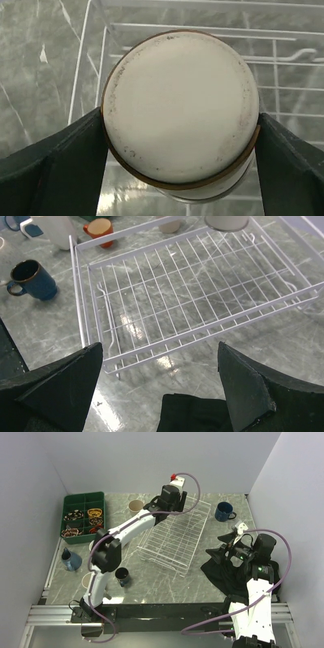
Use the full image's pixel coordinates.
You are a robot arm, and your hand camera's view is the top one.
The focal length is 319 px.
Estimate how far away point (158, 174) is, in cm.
12.2
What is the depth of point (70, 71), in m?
0.362
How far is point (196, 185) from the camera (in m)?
0.125
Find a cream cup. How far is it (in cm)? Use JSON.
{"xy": [179, 106], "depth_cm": 13.1}
